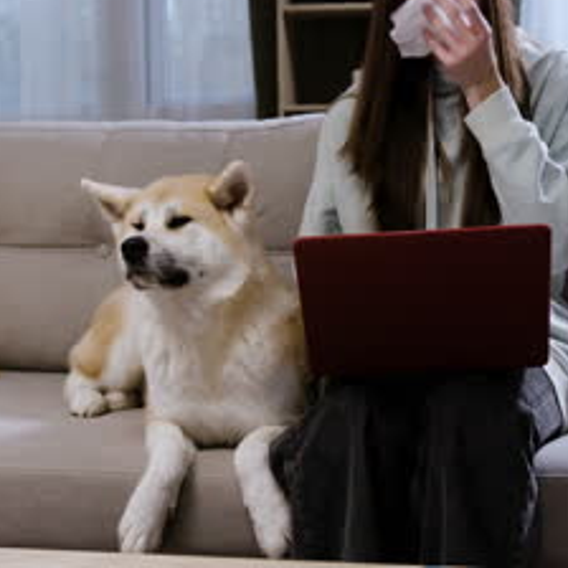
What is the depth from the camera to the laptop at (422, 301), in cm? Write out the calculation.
Edge pixels: (300, 307), (551, 293)
Real size across the view ≈ 27.1 cm
Apparent size = √((551 − 300)² + (307 − 293)²) = 251 px
Focal length ≈ 1160 px
Depth = focal length × real size ÷ apparent size = 1160 × 27.1 ÷ 251 = 125.2 cm
